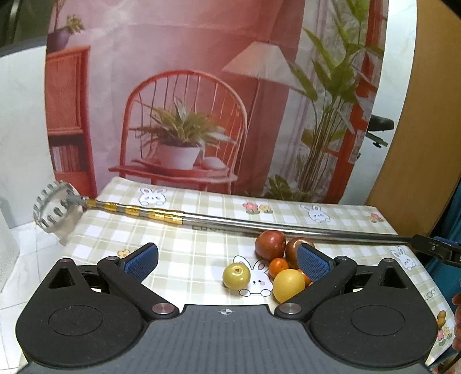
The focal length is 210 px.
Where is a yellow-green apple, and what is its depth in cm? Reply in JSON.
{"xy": [236, 276], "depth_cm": 31.8}
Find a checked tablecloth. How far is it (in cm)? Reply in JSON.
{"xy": [187, 247], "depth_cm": 40.0}
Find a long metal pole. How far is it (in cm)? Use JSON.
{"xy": [259, 224], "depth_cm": 45.5}
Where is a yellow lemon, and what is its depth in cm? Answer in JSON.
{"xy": [289, 285], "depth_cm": 31.1}
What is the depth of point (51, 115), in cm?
53.9
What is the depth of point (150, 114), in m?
0.613
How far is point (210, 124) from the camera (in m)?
0.655
